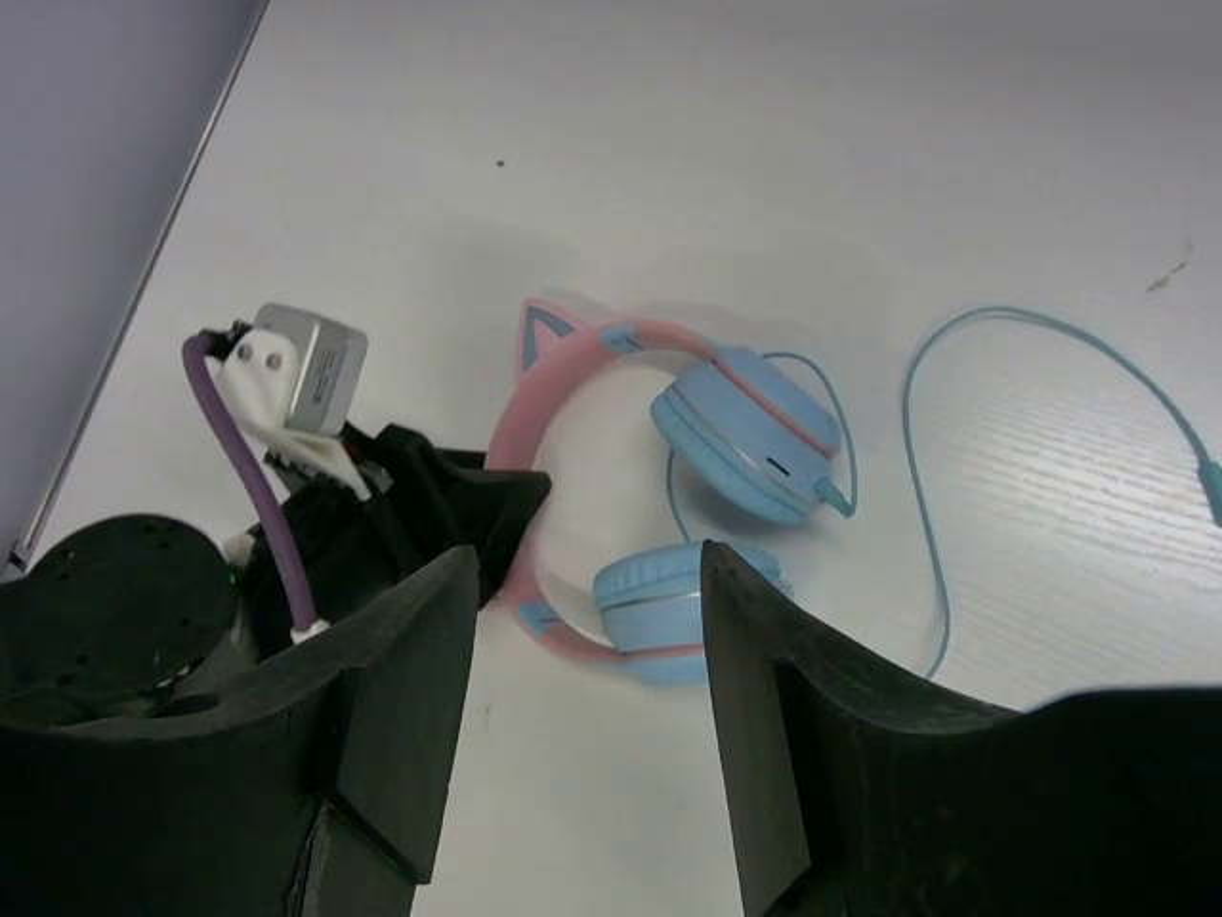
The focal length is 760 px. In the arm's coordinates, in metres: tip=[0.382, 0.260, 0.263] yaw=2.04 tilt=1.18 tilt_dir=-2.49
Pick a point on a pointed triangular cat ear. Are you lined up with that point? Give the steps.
Pointed triangular cat ear: pixel (545, 323)
Where the gripper would land, going straight down: (799, 621)
Gap right in the picture: about -0.129 m
Gap up in the picture: about 0.170 m
Picture right, in the arm's axes = (cos(yaw), sin(yaw)) = (cos(2.04), sin(2.04)) = (-0.452, 0.892)
Picture up, in the arm's axes = (-sin(yaw), cos(yaw)) = (-0.892, -0.452)
Move = gap right * picture right + gap up * picture up = -0.129 * (-0.452, 0.892) + 0.170 * (-0.892, -0.452) = (-0.093, -0.192) m
Target = tip + move = (0.382, 0.260) + (-0.093, -0.192) = (0.289, 0.068) m
Distance to move = sqrt((-0.093)^2 + (-0.192)^2) = 0.213 m
Lined up (within 0.02 m)? 0.213 >= 0.02, so no
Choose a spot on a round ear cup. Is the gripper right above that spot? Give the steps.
Round ear cup: pixel (766, 469)
Where the gripper would land, going straight down: (799, 621)
Gap right in the picture: about 0.004 m
Gap up in the picture: about 0.055 m
Picture right, in the arm's axes = (cos(yaw), sin(yaw)) = (cos(2.04), sin(2.04)) = (-0.452, 0.892)
Picture up, in the arm's axes = (-sin(yaw), cos(yaw)) = (-0.892, -0.452)
Move = gap right * picture right + gap up * picture up = 0.004 * (-0.452, 0.892) + 0.055 * (-0.892, -0.452) = (-0.051, -0.021) m
Target = tip + move = (0.382, 0.260) + (-0.051, -0.021) = (0.331, 0.239) m
Distance to move = sqrt((-0.051)^2 + (-0.021)^2) = 0.055 m
Lined up (within 0.02 m)? 0.055 >= 0.02, so no
